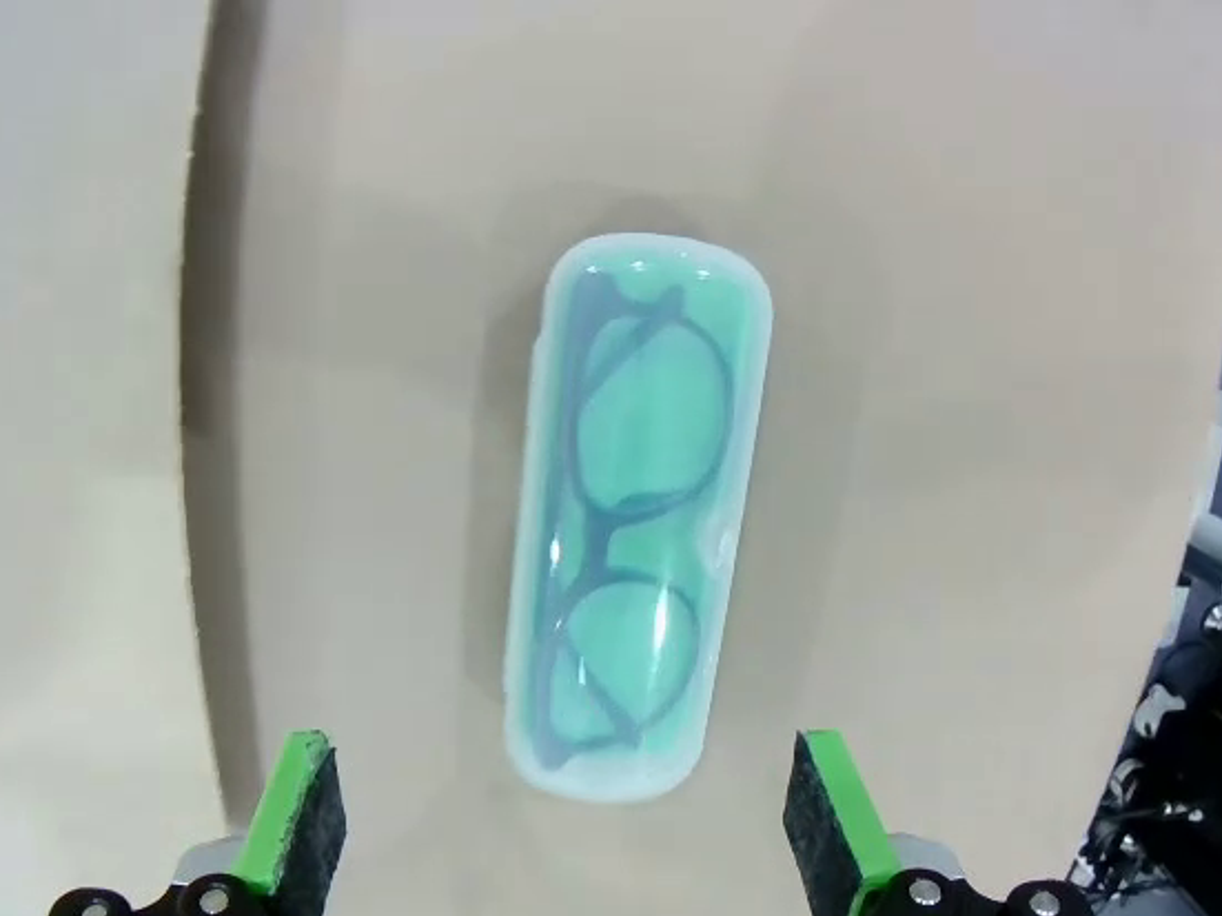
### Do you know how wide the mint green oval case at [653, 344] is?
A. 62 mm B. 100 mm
A

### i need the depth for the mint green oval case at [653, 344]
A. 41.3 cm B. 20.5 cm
B

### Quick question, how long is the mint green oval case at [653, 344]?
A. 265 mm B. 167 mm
B

